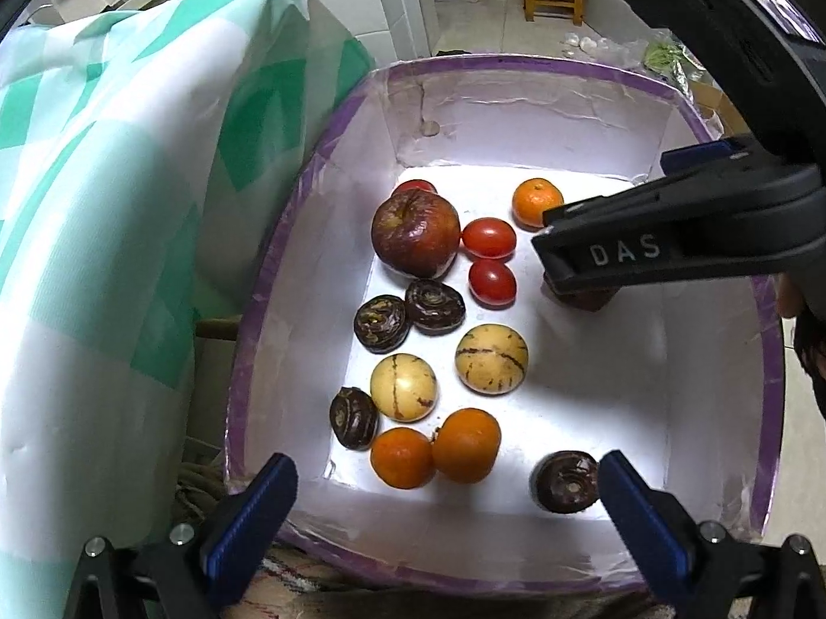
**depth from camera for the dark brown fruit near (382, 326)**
Approximately 250mm.

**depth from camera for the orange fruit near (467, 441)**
Approximately 211mm.

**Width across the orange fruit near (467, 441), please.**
Approximately 40mm.

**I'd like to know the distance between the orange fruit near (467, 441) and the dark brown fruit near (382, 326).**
Approximately 99mm.

